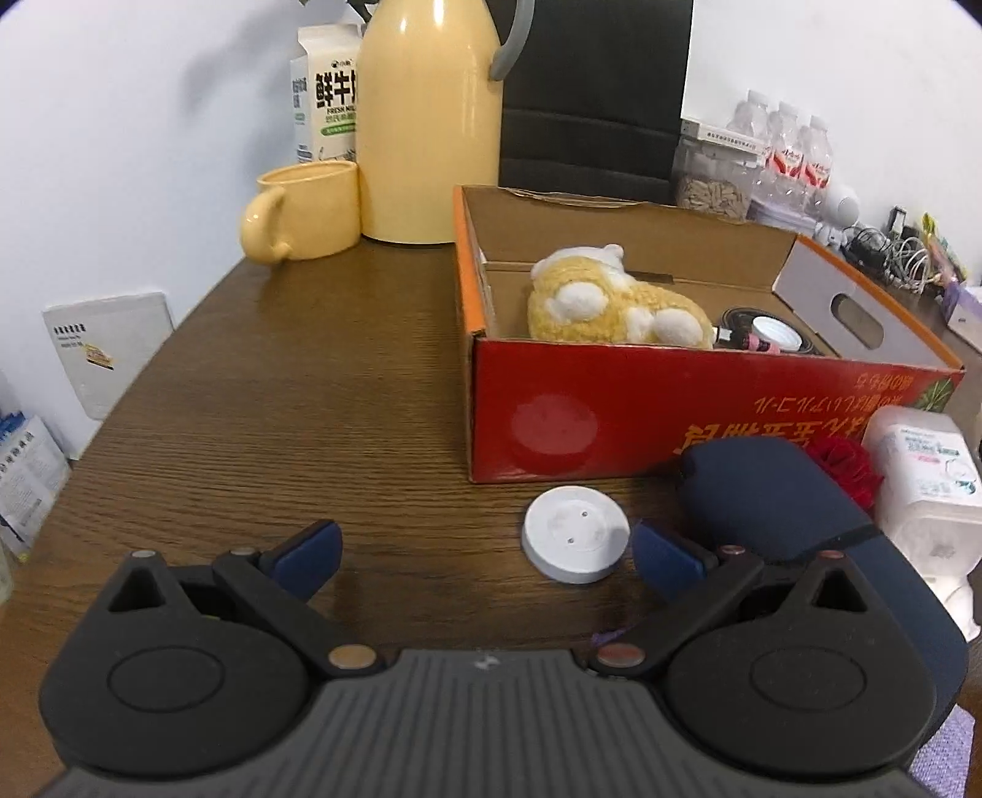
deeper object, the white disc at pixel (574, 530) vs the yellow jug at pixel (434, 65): the yellow jug
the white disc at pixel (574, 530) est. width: 1.6 inches
